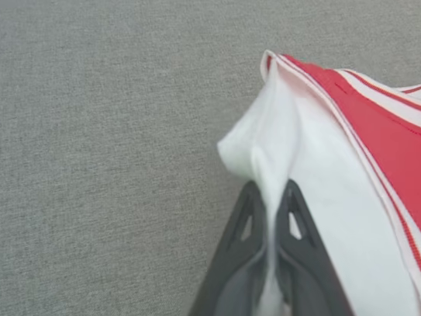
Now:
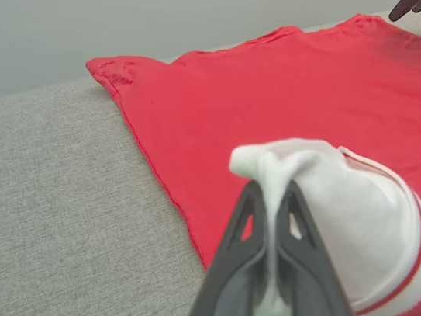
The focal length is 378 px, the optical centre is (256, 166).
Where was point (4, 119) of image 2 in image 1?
[91, 20]
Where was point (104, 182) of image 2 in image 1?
[191, 119]
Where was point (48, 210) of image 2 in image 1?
[140, 137]
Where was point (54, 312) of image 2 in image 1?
[147, 239]
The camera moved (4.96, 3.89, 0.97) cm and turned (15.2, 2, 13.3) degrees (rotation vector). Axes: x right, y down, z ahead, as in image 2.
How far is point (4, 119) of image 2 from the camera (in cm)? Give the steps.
Same point in image 1: (91, 20)
Lens distortion: small
With the camera's turn undone = (91, 20) rotated by (-15.2, -2, -13.3) degrees = (67, 165)
Disparity in x = 67 - 4 = 63 px
Pixels from centre = 67 - 256 = -189 px
Depth = (focal length × move right - pixels from centre × move ahead) / disparity = (378 × 4.96 - (-189) × 0.97) / 63 = (1874.88 - (-183.33)) / 63 = 2058.21 / 63 = 32.7 cm
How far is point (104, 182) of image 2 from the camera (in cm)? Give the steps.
Same point in image 1: (191, 119)
Lens distortion: small
With the camera's turn undone = (191, 119) rotated by (-15.2, -2, -13.3) degrees = (179, 237)
Disparity in x = 179 - 104 = 75 px
Pixels from centre = 179 - 256 = -77 px
Depth = (focal length × move right - pixels from centre × move ahead) / disparity = (378 × 4.96 - (-77) × 0.97) / 75 = (1874.88 - (-74.69)) / 75 = 1949.57 / 75 = 26.0 cm
